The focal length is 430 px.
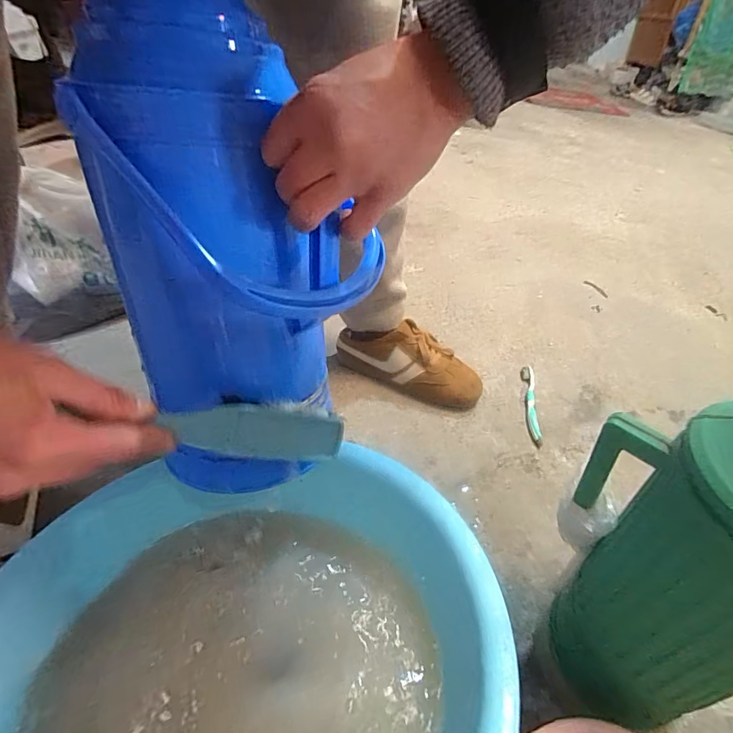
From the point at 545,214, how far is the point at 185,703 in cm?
153.7

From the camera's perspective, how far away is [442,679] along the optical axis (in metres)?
0.334

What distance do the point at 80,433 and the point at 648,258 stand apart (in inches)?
52.55

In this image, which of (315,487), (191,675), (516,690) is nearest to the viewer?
(516,690)

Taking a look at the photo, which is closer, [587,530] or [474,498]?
[587,530]

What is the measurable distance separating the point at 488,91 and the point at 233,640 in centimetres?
43.6

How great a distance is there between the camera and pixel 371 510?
0.423m

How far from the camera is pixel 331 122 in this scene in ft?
0.773

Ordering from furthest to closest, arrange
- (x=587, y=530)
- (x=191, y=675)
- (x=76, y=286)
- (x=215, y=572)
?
1. (x=76, y=286)
2. (x=215, y=572)
3. (x=191, y=675)
4. (x=587, y=530)

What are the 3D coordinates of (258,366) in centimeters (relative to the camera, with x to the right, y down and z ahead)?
(-8.6, 0.2, 37.3)

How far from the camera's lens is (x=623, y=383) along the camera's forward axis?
736 mm

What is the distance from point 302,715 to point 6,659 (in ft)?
0.675

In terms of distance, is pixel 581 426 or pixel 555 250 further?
pixel 555 250

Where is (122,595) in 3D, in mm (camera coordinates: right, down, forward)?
(-199, 194, 375)

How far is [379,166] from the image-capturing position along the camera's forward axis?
0.833 feet

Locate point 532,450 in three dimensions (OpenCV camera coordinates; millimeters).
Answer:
(248, 126, 597)

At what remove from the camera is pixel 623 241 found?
1220 mm

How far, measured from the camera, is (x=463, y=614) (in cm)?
32.5

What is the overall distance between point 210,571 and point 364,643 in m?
0.153

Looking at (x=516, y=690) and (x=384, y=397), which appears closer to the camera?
(x=516, y=690)

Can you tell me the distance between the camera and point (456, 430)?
0.623m

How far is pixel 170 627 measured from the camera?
363 millimetres

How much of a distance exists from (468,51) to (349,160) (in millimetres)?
82
